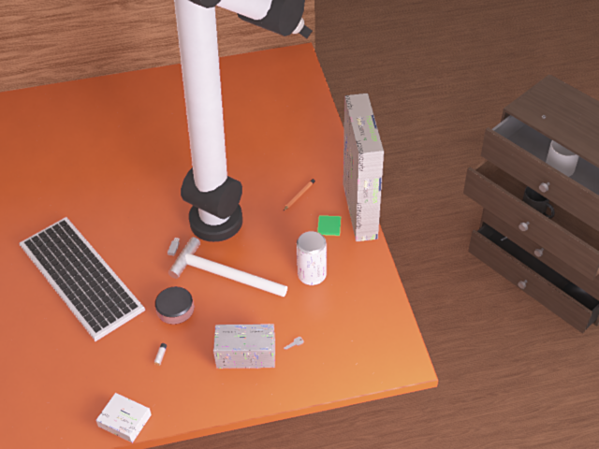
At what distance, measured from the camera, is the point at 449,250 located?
3.130 m

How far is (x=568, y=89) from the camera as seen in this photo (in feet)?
8.910

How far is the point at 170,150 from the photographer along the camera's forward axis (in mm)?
2311

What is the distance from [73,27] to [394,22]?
1986 mm

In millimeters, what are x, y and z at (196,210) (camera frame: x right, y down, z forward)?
(-252, -33, 2120)

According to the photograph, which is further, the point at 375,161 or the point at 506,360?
the point at 506,360

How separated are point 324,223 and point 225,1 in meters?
0.640

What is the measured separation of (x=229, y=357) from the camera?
6.023 ft

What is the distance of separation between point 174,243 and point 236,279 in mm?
192

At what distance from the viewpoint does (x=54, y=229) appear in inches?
83.32

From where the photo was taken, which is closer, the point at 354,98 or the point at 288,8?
the point at 288,8

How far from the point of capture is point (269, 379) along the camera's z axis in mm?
1848

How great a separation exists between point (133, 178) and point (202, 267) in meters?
0.370

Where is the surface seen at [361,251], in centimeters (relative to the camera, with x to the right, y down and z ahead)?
(14.8, 6.4, 206.9)

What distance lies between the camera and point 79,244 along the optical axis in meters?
2.086

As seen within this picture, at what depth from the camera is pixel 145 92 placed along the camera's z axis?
246.7cm

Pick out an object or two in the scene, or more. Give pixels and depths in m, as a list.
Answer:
- can (311, 257): 1.926 m
- hammer (220, 269): 2.014 m

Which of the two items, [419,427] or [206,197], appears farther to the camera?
[419,427]
